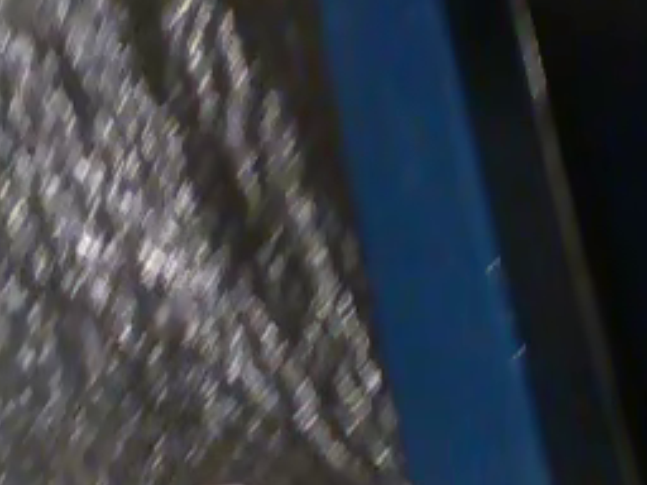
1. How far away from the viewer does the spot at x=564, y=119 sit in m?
Approx. 0.544 meters.
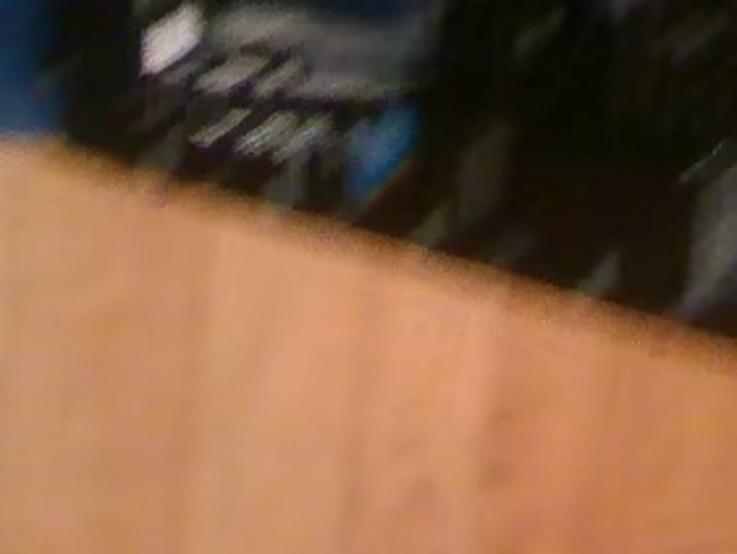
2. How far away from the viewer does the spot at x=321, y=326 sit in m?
Approx. 0.458 meters.
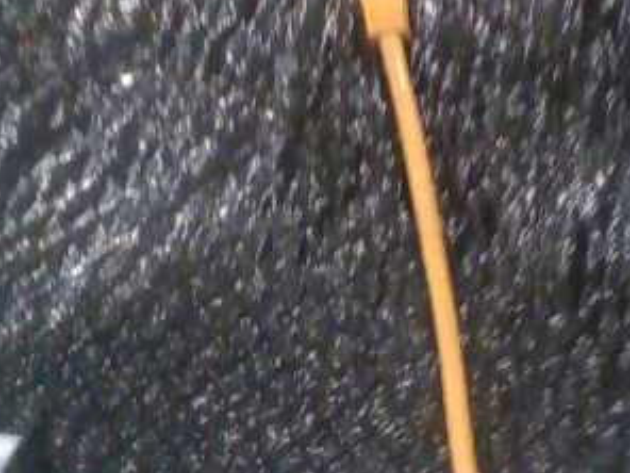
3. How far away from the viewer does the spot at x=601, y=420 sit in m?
Approx. 0.342 meters.
